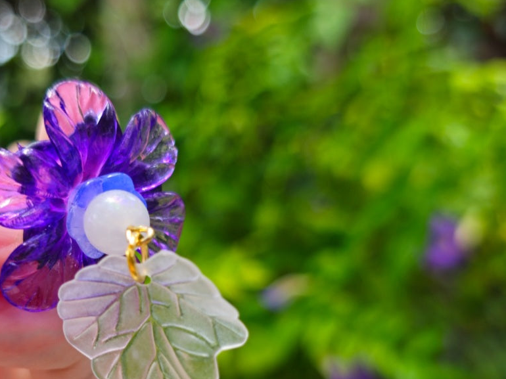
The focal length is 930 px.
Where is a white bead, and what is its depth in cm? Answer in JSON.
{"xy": [113, 220], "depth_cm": 13.1}
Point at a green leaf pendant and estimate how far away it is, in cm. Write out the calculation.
Position in the image: (151, 330)
Edges: (66, 283), (217, 371)
Apparent size = √((217 - 66)² + (371 - 283)²) = 175 px
Real size ≈ 2.5 cm
Distance = focal length · real size / apparent size = 930 · 2.5 / 175 = 13.3 cm
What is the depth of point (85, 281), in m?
0.13
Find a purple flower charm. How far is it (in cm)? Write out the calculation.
Position in the image: (77, 192)
Edges: (1, 289), (152, 111)
Apparent size = √((152 - 1)² + (289 - 111)²) = 233 px
Real size ≈ 3.4 cm
Distance = focal length · real size / apparent size = 930 · 3.4 / 233 = 13.6 cm
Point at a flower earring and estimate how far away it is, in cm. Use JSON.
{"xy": [110, 251], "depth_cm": 13.4}
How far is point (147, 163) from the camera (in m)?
0.14
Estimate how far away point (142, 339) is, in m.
0.14
